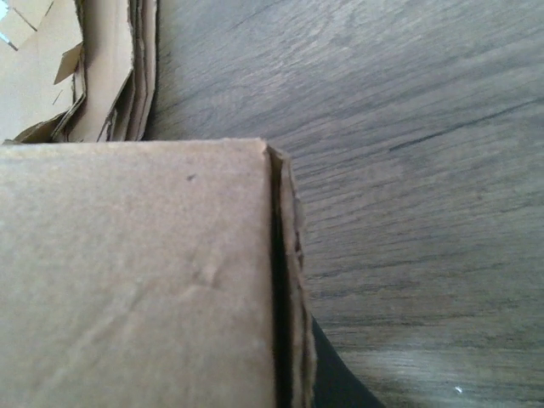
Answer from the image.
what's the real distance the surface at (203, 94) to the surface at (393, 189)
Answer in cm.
17.2 cm.

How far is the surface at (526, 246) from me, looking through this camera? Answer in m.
0.118 m.

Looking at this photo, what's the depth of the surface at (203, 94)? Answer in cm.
25.9 cm.

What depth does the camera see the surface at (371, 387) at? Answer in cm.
13.7 cm.

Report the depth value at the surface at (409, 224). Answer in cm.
14.4 cm.

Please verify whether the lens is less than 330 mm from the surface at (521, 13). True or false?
True.

